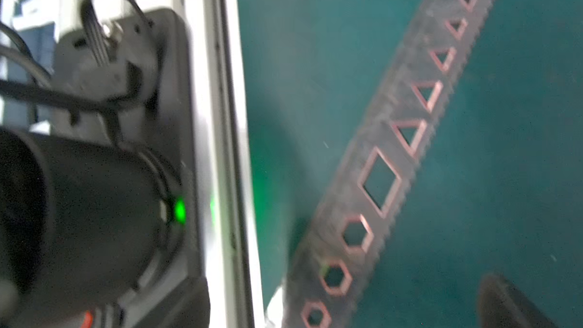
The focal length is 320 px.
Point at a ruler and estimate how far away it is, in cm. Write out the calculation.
Position in the image: (311, 307)
Opposite edges: (333, 180), (399, 210)
Size in pixels = sqrt((399 - 333)**2 + (210 - 180)**2) = 72 px
Actual size ~ 3.4 cm
Distance = focal length * actual size / size in pixels = 320 * 3.4 / 72 = 15.1 cm
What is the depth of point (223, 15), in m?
0.189
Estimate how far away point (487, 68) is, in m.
0.163
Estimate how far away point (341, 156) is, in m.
0.162
